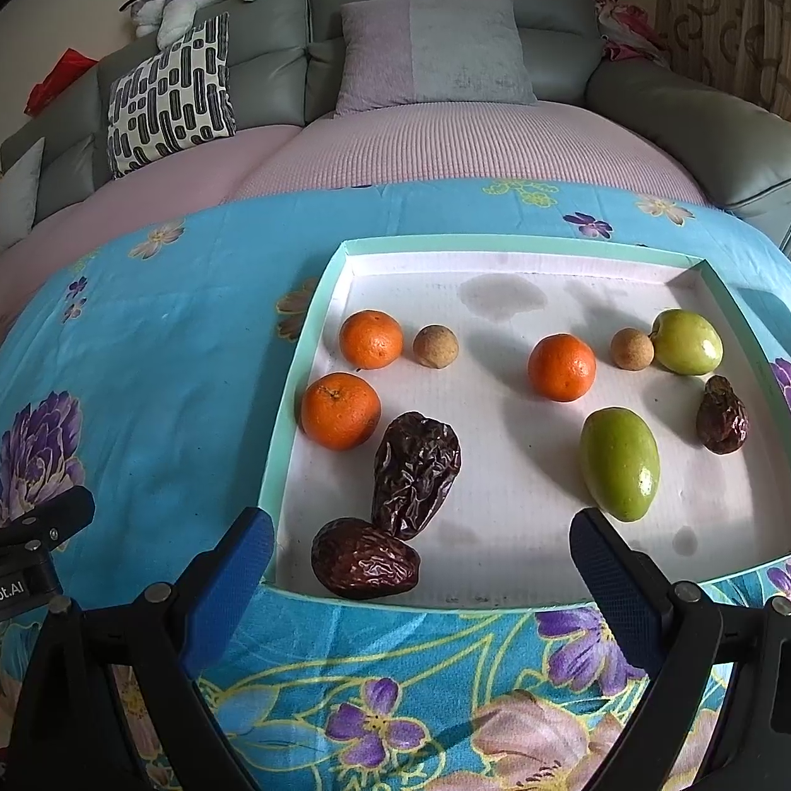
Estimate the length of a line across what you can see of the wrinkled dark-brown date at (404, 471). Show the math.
Real size: about 3.5 cm
Endpoints: (375, 457), (447, 493)
Size in the image = sqrt((447 - 375)^2 + (493 - 457)^2) = 80 px
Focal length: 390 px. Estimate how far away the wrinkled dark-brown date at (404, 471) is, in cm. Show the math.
Distance = focal length * real size / size in the image = 390 * 3.5 / 80 = 17.1 cm
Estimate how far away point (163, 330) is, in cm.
27.2
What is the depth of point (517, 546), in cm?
16.3
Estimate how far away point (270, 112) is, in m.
0.721
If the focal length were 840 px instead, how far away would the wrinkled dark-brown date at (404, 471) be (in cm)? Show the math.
Distance = focal length * real size / size in the image = 840 * 3.5 / 80 = 36.8 cm
